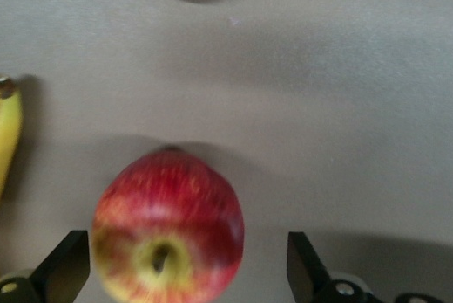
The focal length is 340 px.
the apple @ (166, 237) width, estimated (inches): 2.7
